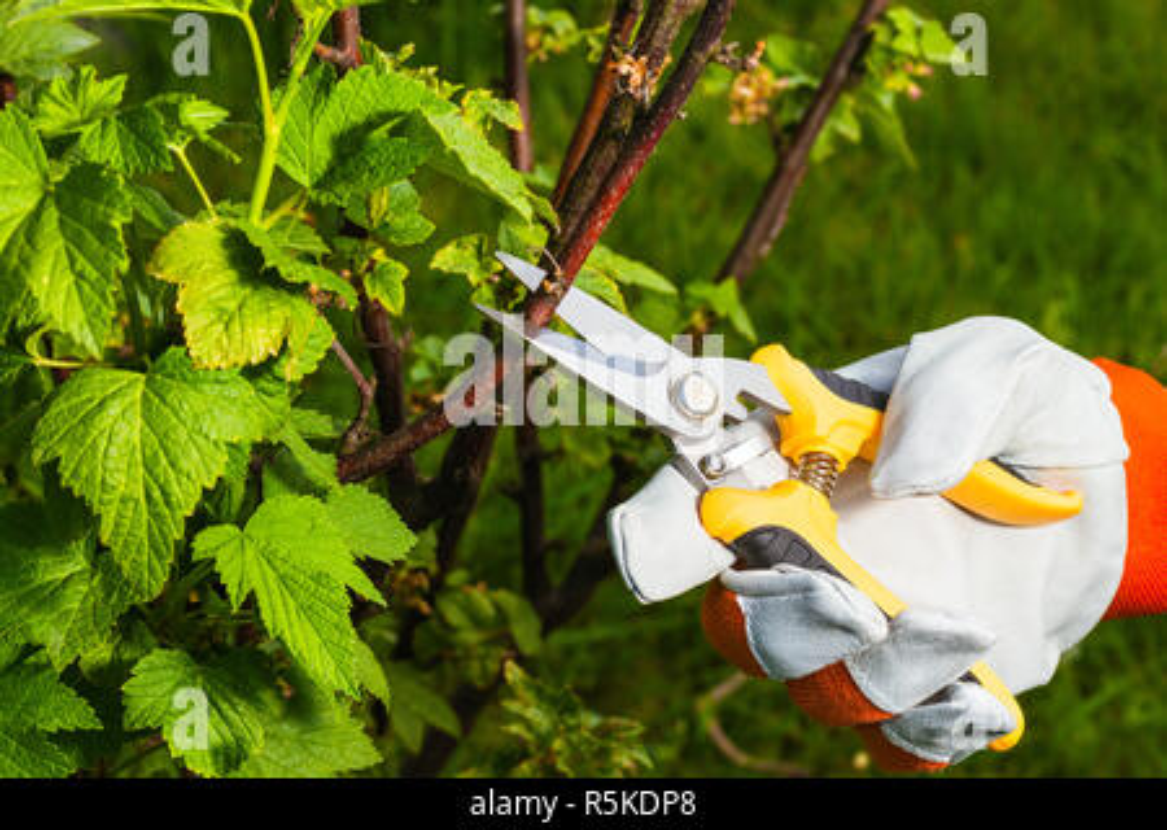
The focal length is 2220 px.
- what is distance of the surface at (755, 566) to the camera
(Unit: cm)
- 61 cm
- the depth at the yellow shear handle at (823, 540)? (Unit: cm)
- 61 cm
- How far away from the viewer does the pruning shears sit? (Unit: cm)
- 61 cm
